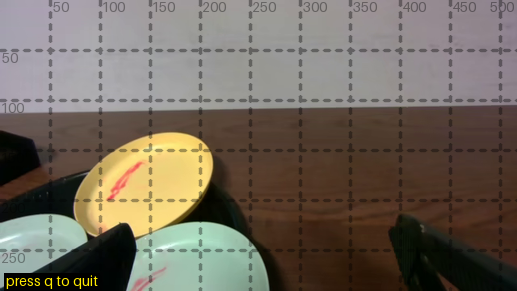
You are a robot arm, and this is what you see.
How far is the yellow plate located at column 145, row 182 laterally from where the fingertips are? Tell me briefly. That's 154 mm to the left.
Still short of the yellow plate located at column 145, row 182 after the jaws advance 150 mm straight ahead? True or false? True
